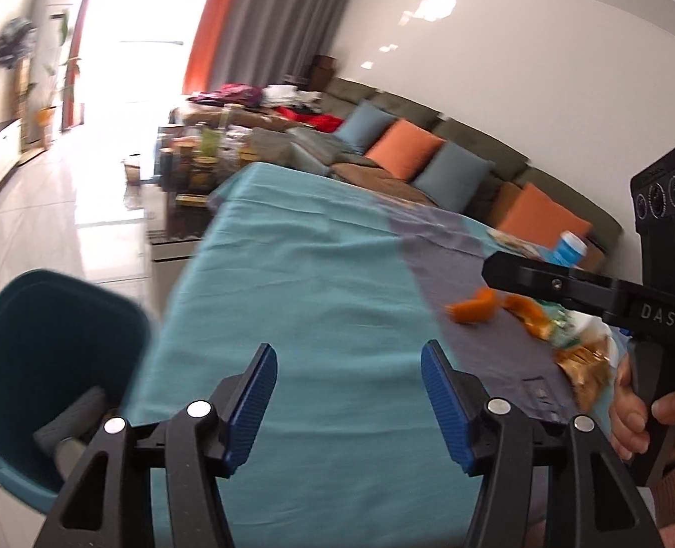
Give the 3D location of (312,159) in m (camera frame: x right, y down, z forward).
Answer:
(-0.170, -0.755, 1.943)

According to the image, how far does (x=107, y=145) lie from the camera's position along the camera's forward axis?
6.609 feet

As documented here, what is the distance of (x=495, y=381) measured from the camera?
19.9 centimetres

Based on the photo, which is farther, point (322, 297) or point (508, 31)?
point (508, 31)

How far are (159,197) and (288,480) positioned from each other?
1.018m

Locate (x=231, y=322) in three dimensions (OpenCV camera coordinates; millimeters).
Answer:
(-62, 28, 172)

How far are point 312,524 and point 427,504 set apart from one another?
0.186 ft

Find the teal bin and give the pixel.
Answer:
[20,326]

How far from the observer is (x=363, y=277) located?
0.253 metres

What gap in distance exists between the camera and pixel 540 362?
0.234m

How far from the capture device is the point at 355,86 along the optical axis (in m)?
2.548

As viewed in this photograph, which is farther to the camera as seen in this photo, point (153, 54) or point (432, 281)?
point (153, 54)

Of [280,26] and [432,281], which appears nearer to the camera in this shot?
[432,281]

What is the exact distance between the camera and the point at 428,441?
14.4 centimetres

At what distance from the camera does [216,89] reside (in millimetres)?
2864

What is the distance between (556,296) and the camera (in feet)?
0.379

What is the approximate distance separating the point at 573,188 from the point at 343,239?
1831mm

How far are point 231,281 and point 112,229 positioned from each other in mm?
1553
